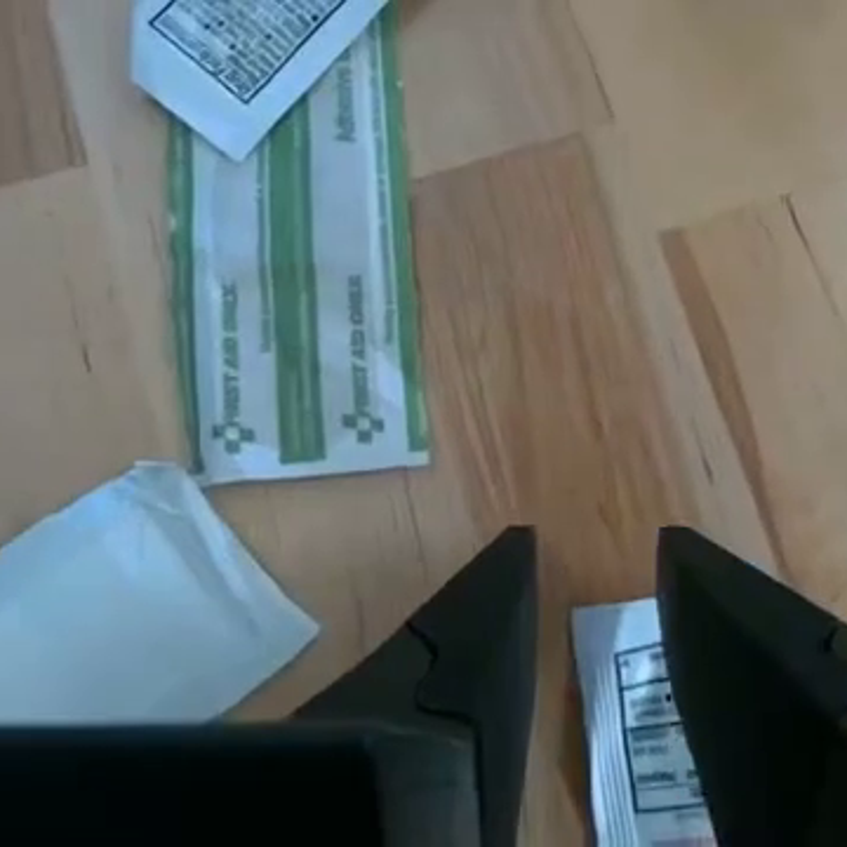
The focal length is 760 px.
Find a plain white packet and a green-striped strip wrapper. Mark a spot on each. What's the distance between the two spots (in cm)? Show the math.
Plain white packet: pixel (27, 615), depth ~ 11.5 cm
Green-striped strip wrapper: pixel (307, 281), depth ~ 12.6 cm
Offset in the image plane ~ 6.6 cm
Depth offset = 12.6 - 11.5 = 1.1 cm
Total distance = sqrt(offset in the image plane**2 + depth offset**2) = sqrt(6.6**2 + 1.1**2) = 6.7 cm
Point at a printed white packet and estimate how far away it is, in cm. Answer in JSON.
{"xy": [624, 704], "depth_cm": 12.0}
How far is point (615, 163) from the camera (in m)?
0.134
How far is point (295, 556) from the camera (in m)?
0.121
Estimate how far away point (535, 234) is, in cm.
13.1
